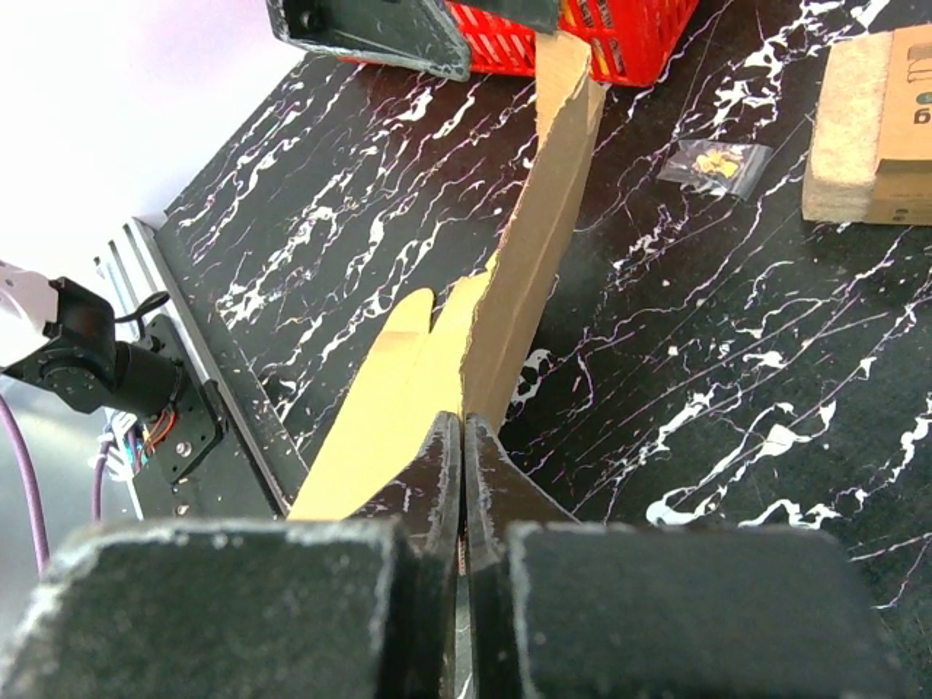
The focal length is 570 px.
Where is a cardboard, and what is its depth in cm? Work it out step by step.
Location: (900, 200)
Endpoints: (898, 31), (898, 222)
Apparent size = 222 - 31 = 191 px
Actual size ~ 10.5 cm
Distance from the camera = focal length * actual size / apparent size = 570 * 10.5 / 191 = 31.3 cm
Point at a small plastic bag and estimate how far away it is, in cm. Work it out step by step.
Location: (709, 166)
Endpoints: (672, 158), (761, 173)
Apparent size = sqrt((761 - 672)**2 + (173 - 158)**2) = 90 px
Actual size ~ 5.9 cm
Distance from the camera = focal length * actual size / apparent size = 570 * 5.9 / 90 = 37.4 cm
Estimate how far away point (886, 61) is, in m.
0.313
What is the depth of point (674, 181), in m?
0.403
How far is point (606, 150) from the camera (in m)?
0.439
